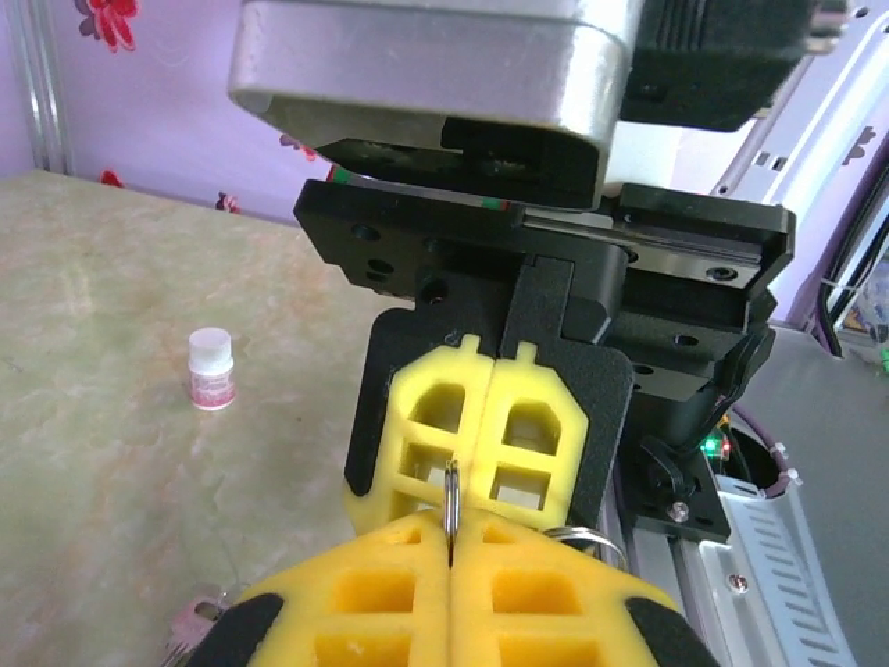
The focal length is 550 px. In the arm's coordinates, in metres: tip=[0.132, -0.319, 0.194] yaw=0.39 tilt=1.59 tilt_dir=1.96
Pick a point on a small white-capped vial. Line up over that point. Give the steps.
Small white-capped vial: pixel (209, 368)
Going straight down, the gripper lands: below the picture
Error right in the picture ≈ -0.139 m
Error up in the picture ≈ 0.229 m
Picture right, in the arm's axes = (cos(yaw), sin(yaw)) = (cos(0.39), sin(0.39)) = (0.925, 0.380)
Picture up, in the arm's axes = (-sin(yaw), cos(yaw)) = (-0.380, 0.925)
Move = error right × picture right + error up × picture up = -0.139 × (0.925, 0.380) + 0.229 × (-0.380, 0.925) = (-0.216, 0.159) m
Target = tip + move = (0.132, -0.319) + (-0.216, 0.159) = (-0.084, -0.160) m
Length of the move = √((-0.216)² + 0.159²) = 0.268 m
Lined up already (within 0.02 m)? 0.268 ≥ 0.02, so no
